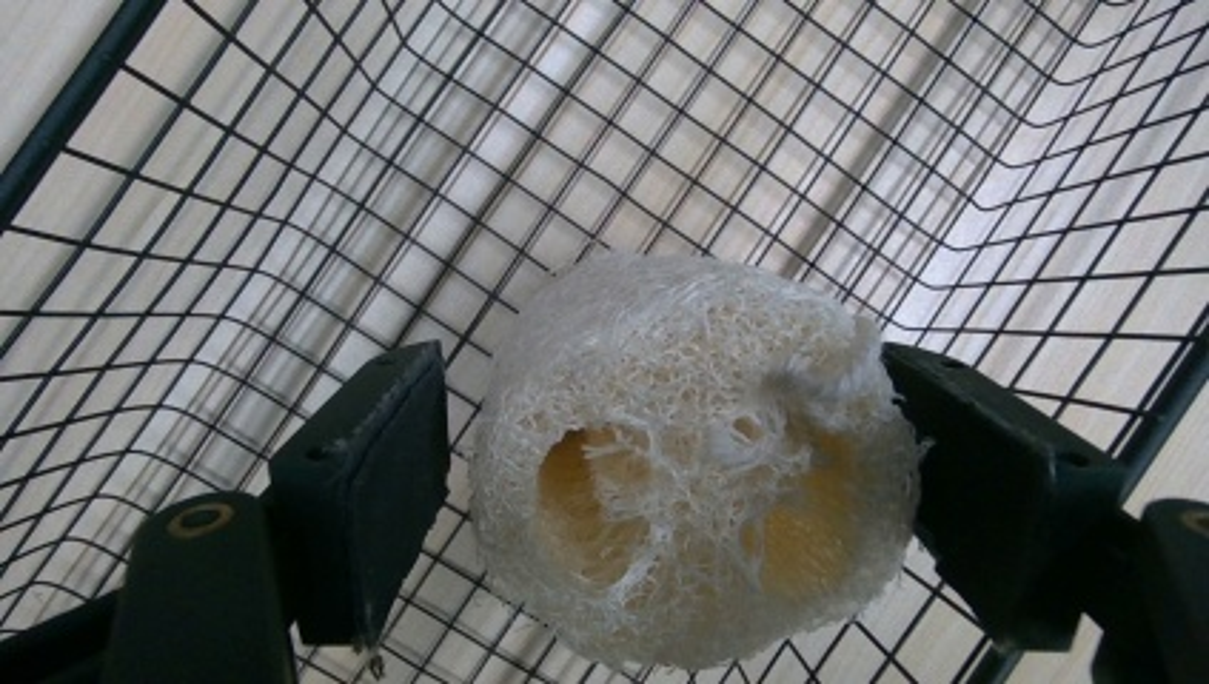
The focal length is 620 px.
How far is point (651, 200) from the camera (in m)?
0.159
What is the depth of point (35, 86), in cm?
14.5
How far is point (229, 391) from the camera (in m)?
0.153
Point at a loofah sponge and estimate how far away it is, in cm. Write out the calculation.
Location: (694, 463)
Opposite edges: (478, 448), (913, 478)
Size in the image = sqrt((913 - 478)**2 + (478 - 448)**2) = 436 px
Real size ~ 5.4 cm
Depth = focal length * real size / size in the image = 620 * 5.4 / 436 = 7.7 cm
